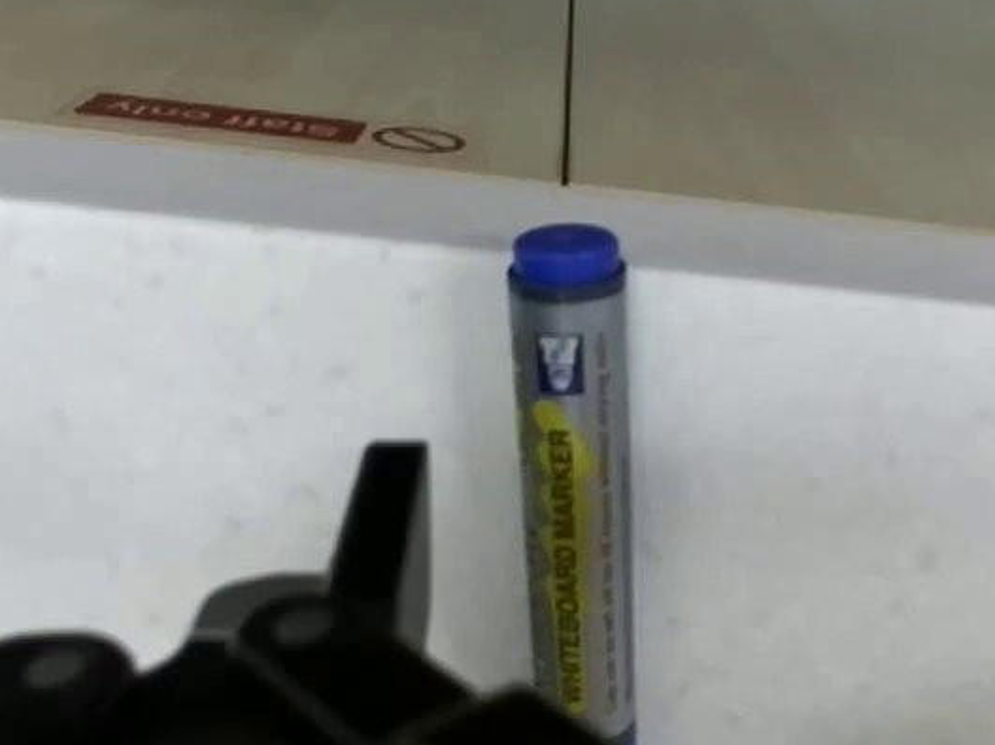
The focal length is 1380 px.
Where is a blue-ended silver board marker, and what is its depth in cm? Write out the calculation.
Location: (563, 259)
Opposite edges: (524, 488), (629, 486)
Size in the image = √((629 - 524)² + (488 - 486)²) = 105 px
Actual size ≈ 1.7 cm
Distance from the camera = focal length · actual size / size in the image = 1380 · 1.7 / 105 = 22.3 cm
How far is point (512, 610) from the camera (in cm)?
25.1
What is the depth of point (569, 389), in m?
0.215
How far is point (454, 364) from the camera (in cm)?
23.3
